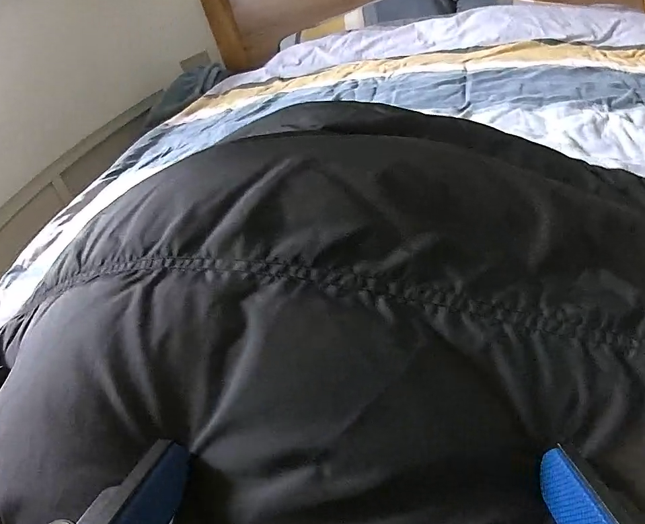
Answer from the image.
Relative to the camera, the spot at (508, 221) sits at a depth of 5.5 in.
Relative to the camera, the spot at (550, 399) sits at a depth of 4.2 in.
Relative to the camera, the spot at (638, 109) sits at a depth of 19.4 in.
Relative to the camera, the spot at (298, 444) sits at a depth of 4.0 in.
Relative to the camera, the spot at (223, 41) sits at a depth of 63.8 in.
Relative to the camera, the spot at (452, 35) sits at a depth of 42.3 in.
